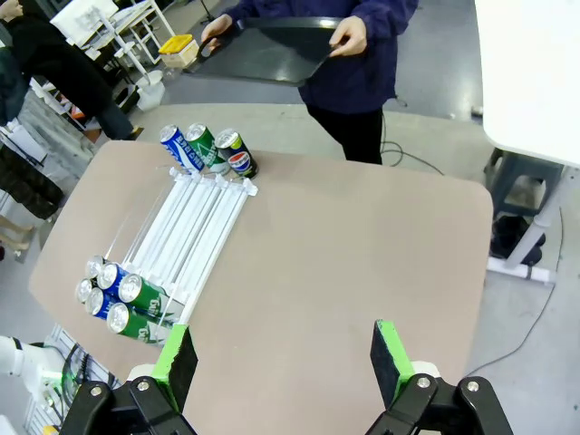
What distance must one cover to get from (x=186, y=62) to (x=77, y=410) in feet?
11.321

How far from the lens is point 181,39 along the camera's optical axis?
9.595 ft

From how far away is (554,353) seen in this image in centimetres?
103.4

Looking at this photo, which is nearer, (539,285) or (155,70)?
(539,285)

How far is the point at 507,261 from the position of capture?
48.21 inches

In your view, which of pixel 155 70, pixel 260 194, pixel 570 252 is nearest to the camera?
pixel 260 194

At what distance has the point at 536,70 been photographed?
643 mm

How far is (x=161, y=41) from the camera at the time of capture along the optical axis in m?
3.564

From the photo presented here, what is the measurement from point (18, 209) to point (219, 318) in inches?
149.55

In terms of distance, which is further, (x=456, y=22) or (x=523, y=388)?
(x=456, y=22)

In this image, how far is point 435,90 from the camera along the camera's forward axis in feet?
6.188

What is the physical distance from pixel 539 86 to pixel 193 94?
2636mm

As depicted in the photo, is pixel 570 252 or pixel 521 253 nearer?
pixel 521 253

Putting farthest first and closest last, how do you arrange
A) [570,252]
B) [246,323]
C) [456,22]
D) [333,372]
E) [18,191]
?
[456,22] → [18,191] → [570,252] → [246,323] → [333,372]

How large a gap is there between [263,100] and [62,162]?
5.252 ft

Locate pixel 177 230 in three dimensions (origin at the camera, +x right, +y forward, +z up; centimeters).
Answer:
(-25.1, 70.2, -1.5)

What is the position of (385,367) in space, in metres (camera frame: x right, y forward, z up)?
(0.043, 0.134, -0.064)

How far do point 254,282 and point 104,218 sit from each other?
523mm

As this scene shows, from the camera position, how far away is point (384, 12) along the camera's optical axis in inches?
21.63

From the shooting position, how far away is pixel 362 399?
17.53 inches

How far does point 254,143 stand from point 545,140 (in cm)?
177.1

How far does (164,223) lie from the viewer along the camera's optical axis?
2.370 ft

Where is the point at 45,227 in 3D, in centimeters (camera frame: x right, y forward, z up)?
(-227.4, 246.6, -2.8)
